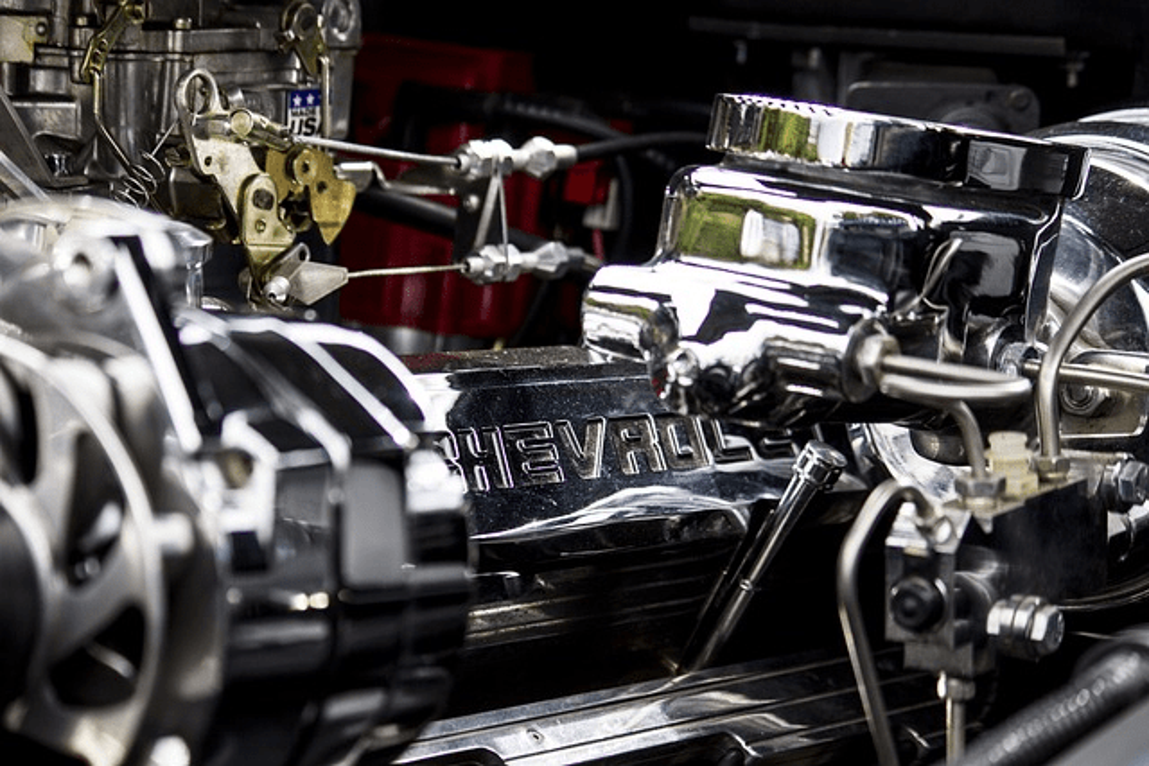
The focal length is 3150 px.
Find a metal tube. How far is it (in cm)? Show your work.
Location: (760, 555)
Opposite edges: (684, 671), (830, 447)
Size in pixels = sqrt((830 - 684)^2 + (671 - 447)^2) = 267 px
Real size: about 9.7 cm
Distance from the camera = focal length * real size / size in pixels = 3150 * 9.7 / 267 = 114.4 cm
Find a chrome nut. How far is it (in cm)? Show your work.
Location: (1026, 626)
Opposite edges: (986, 619), (1063, 634)
Size in pixels = sqrt((1063 - 986)^2 + (634 - 619)^2) = 78 px
Real size: about 2.4 cm
Distance from the camera = focal length * real size / size in pixels = 3150 * 2.4 / 78 = 96.9 cm
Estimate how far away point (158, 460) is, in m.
0.83
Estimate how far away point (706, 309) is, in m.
1.04
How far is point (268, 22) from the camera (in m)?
1.26
